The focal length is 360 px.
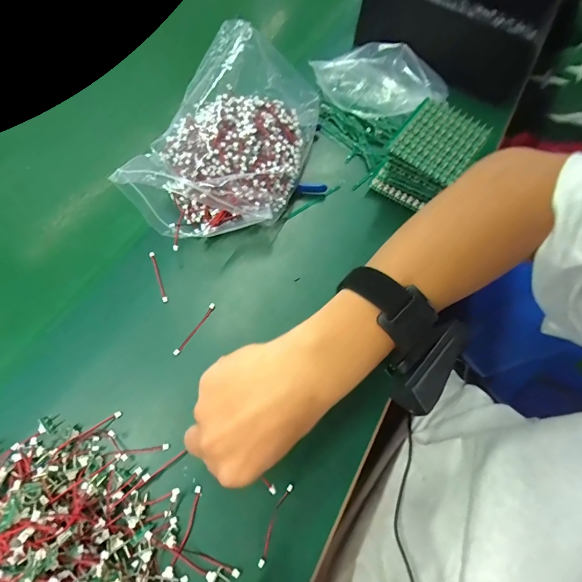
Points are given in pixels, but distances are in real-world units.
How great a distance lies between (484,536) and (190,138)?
0.457 metres

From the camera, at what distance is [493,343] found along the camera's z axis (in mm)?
651

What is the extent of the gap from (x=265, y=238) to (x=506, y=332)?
477 millimetres

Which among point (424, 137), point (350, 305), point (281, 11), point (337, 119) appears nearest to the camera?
point (350, 305)

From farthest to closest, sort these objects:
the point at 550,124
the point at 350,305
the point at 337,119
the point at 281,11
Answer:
the point at 281,11 → the point at 550,124 → the point at 337,119 → the point at 350,305

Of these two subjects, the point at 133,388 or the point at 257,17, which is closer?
the point at 133,388

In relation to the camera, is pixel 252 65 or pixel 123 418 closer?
pixel 123 418

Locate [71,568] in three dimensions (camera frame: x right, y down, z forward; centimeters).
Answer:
(-14.2, 17.9, 23.1)

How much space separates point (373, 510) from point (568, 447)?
214mm

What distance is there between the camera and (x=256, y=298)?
35.7cm

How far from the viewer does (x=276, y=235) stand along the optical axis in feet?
1.288

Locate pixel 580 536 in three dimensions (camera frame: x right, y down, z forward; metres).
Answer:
(0.202, 0.172, 0.249)

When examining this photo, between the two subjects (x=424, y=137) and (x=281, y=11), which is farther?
(x=281, y=11)

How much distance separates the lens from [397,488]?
0.404 metres

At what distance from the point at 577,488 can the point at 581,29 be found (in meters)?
1.251

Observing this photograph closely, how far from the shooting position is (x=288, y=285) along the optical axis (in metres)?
0.360

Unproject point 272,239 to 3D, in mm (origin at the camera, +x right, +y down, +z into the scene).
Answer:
(-20, -56, 392)

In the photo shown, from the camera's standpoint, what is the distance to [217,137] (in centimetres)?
36.0

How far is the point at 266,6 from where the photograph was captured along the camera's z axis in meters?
1.355

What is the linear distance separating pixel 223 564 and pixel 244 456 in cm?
11.4

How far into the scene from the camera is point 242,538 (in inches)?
10.85

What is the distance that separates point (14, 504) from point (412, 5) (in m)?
0.666

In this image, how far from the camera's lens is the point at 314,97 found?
1.427ft
